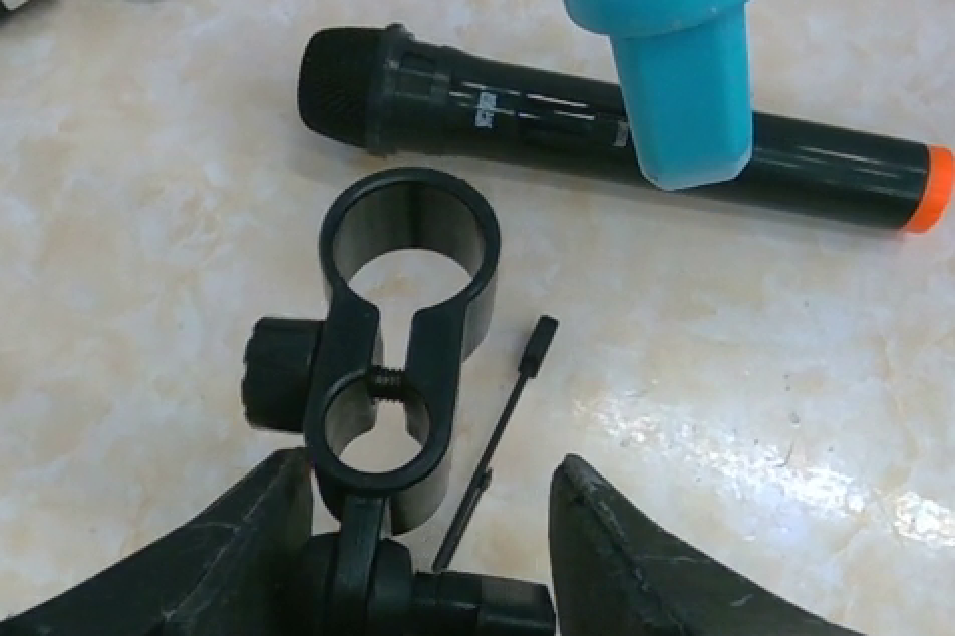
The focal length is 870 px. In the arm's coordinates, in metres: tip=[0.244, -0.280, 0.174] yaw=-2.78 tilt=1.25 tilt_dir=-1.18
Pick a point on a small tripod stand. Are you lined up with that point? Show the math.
Small tripod stand: at (372, 596)
Going straight down, the gripper lands at: (423, 477)
Gap right in the image: about -0.004 m
Gap up in the image: about -0.023 m
Image right, in the arm's axes = (cos(yaw), sin(yaw)) = (cos(-2.78), sin(-2.78)) = (-0.935, -0.354)
Image up, in the arm's axes = (-sin(yaw), cos(yaw)) = (0.354, -0.935)
Move = gap right * image right + gap up * image up = -0.004 * (-0.935, -0.354) + (-0.023) * (0.354, -0.935) = (-0.004, 0.023) m
Target = tip + move = (0.244, -0.280) + (-0.004, 0.023) = (0.240, -0.257) m
Length of the move = sqrt((-0.004)^2 + 0.023^2) = 0.023 m
Lined up (within 0.02 m)? 0.023 >= 0.02, so no
